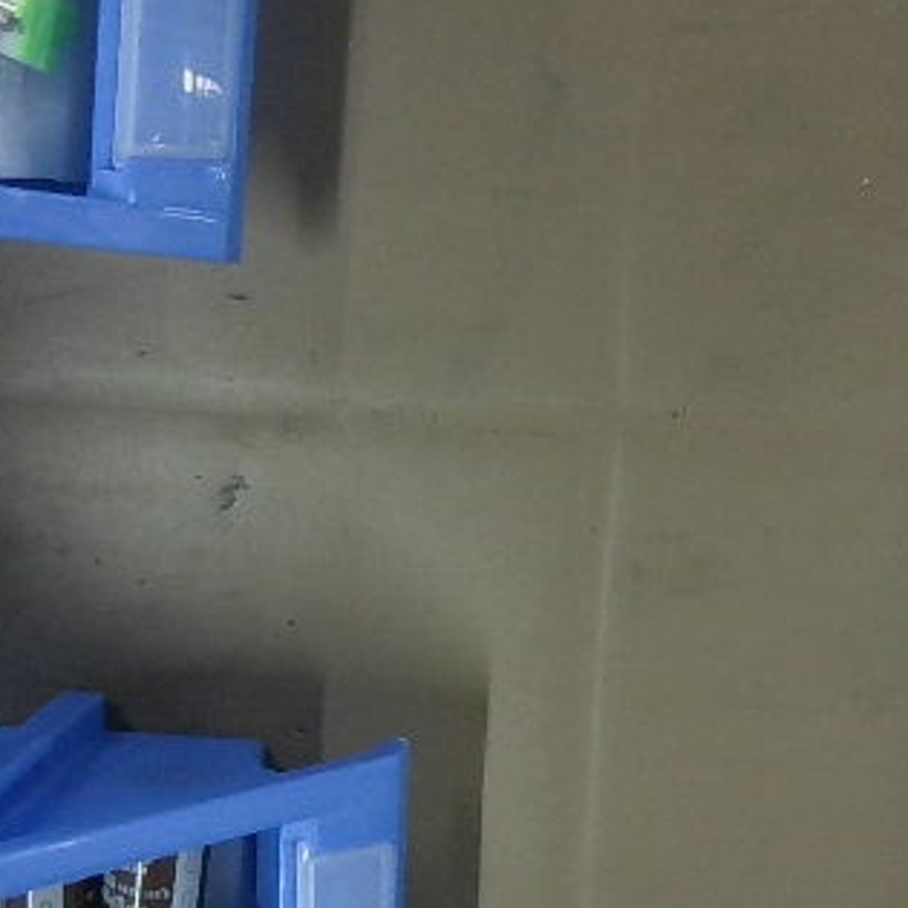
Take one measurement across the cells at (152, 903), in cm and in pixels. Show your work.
Physical size ~ 2.7 cm
Edge pixels: (105, 903), (197, 903)
Size in the image = 197 - 105 = 92 px
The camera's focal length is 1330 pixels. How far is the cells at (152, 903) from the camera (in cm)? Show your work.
Distance = focal length * physical size / size in the image = 1330 * 2.7 / 92 = 39.0 cm
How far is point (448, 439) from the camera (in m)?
0.425
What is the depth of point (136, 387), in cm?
42.2
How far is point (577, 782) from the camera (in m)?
0.448
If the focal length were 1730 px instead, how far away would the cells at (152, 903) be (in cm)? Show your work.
Distance = focal length * physical size / size in the image = 1730 * 2.7 / 92 = 50.8 cm
